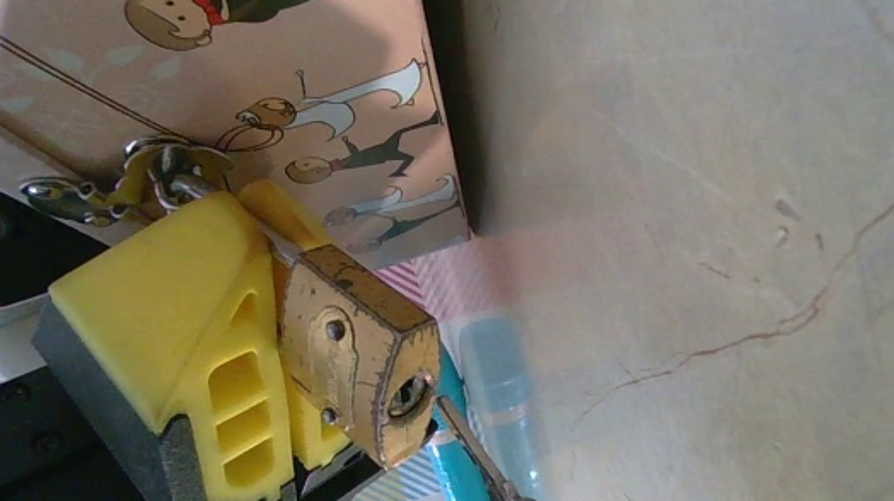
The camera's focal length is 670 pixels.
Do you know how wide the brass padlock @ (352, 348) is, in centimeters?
3.0 centimeters
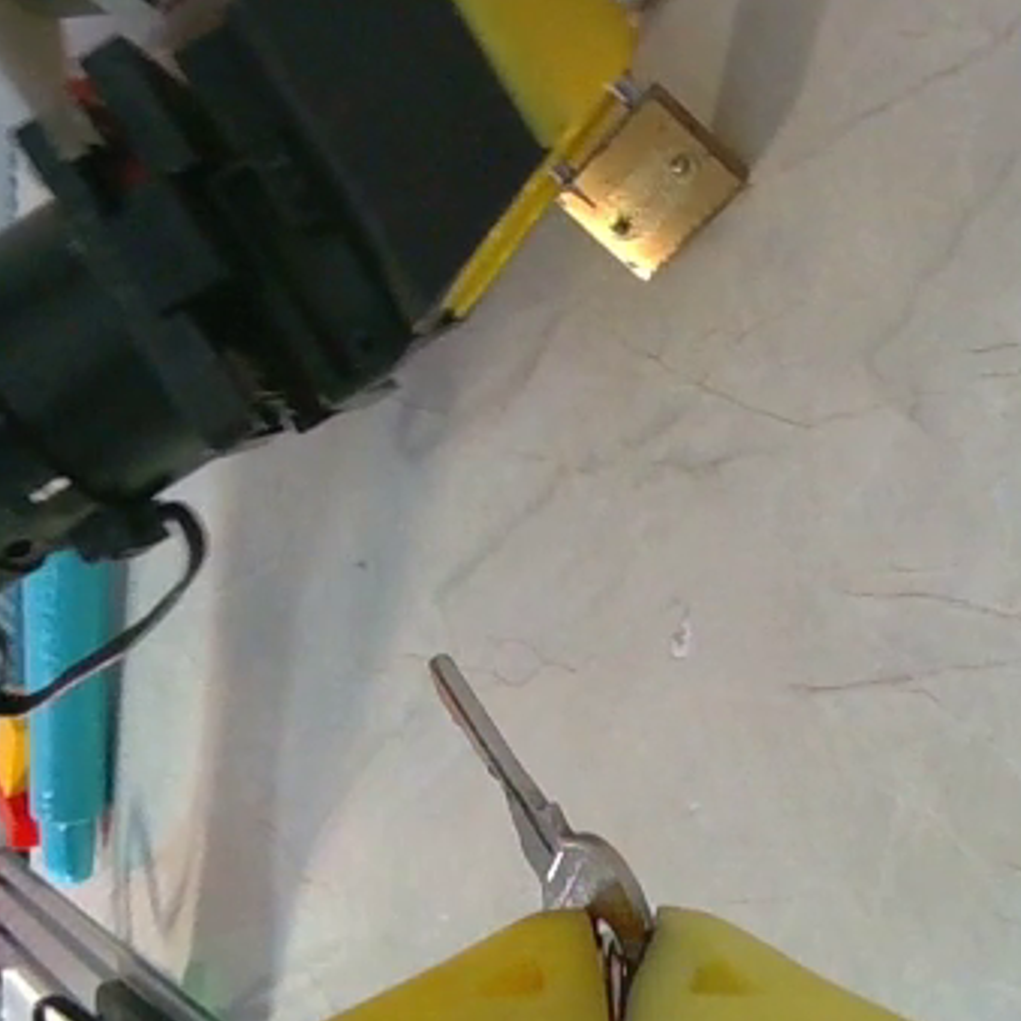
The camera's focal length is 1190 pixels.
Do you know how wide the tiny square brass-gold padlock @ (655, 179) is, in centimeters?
3.1 centimeters
